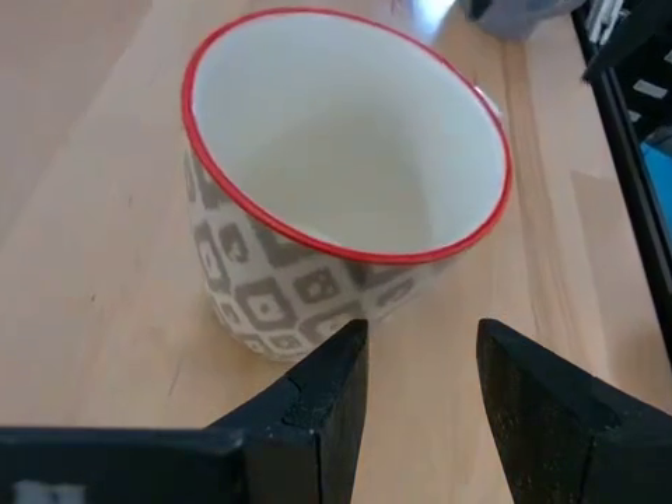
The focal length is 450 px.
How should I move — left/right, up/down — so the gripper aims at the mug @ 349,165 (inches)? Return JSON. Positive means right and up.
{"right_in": -0.8, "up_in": 1.2}
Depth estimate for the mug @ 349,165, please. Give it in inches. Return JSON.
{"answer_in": 6.5}
